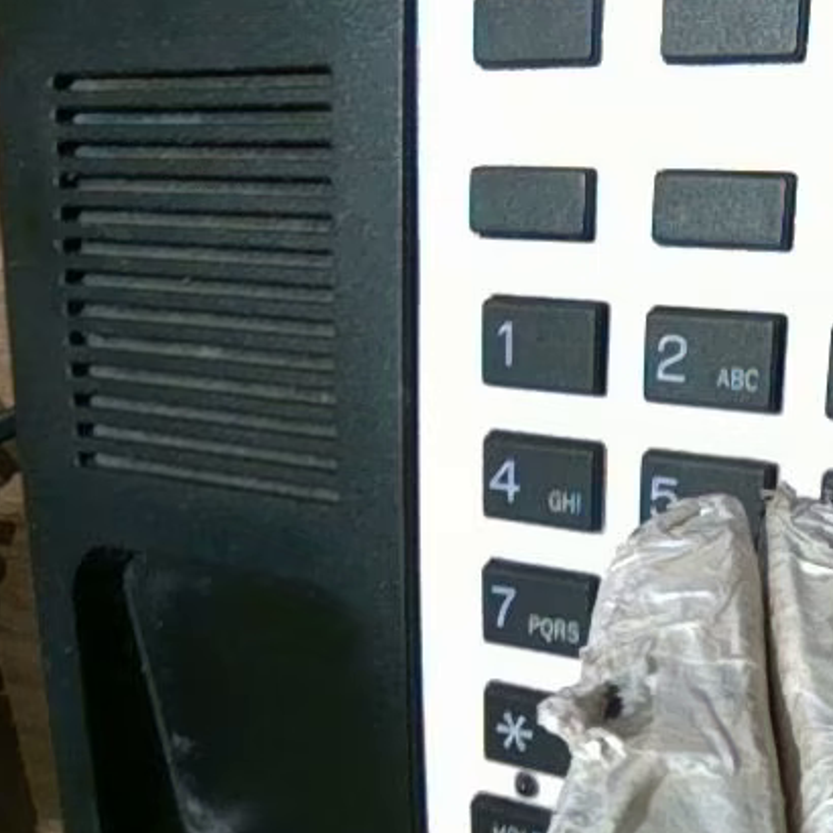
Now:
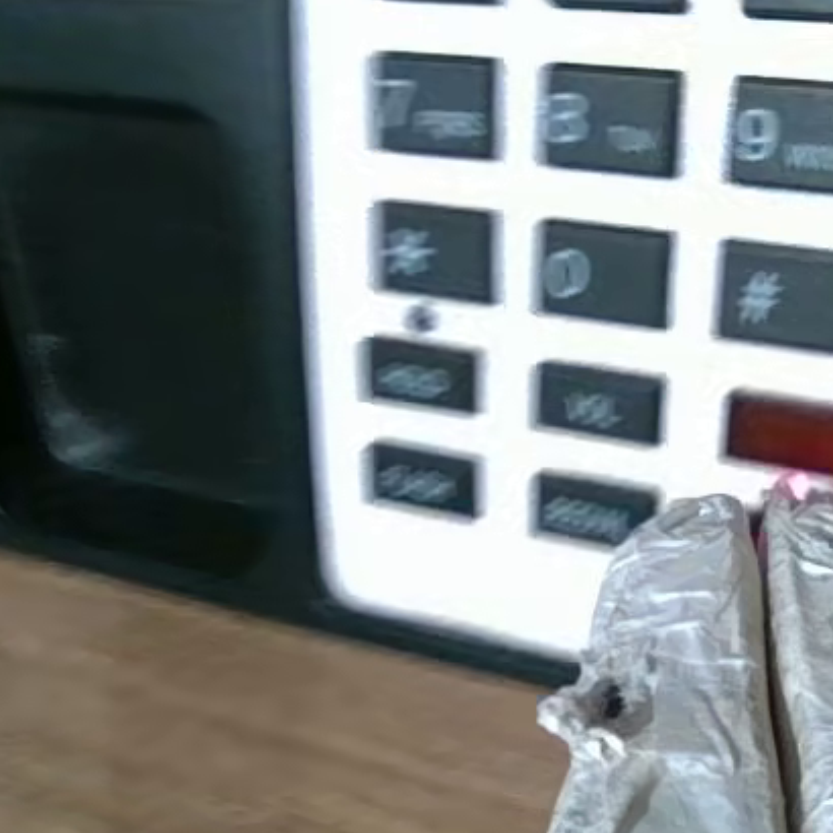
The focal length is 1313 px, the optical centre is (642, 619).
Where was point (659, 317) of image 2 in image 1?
hidden
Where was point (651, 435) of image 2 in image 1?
out of view
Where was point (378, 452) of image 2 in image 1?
out of view
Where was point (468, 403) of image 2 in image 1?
out of view
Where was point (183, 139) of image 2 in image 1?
[314, 600]
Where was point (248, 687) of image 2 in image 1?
out of view
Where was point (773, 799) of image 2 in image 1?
on the gripper
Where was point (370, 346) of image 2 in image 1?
[482, 799]
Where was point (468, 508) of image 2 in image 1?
out of view
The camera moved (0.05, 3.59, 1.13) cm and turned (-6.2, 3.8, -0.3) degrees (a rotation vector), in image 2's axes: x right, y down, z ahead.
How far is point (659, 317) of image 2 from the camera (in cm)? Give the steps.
Match in image 1: hidden, so can't triangulate
Estimated depth ≈ 13.6 cm
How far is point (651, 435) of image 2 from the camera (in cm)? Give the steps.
Match in image 1: out of view, so can't triangulate
Estimated depth ≈ 14.1 cm
